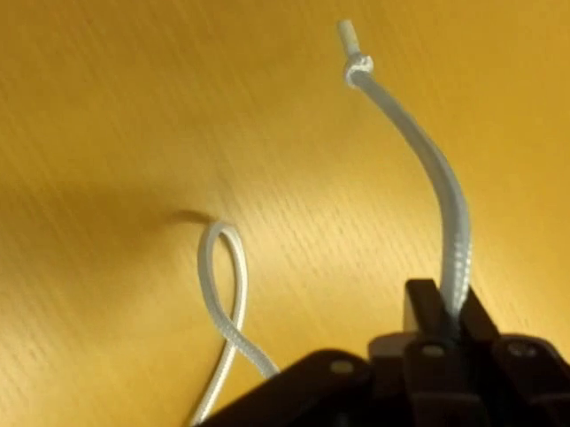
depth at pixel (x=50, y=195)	12.3 inches
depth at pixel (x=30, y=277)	12.2 inches
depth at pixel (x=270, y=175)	13.5 inches
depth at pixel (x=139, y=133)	12.7 inches
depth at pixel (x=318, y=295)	14.0 inches
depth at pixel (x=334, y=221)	14.0 inches
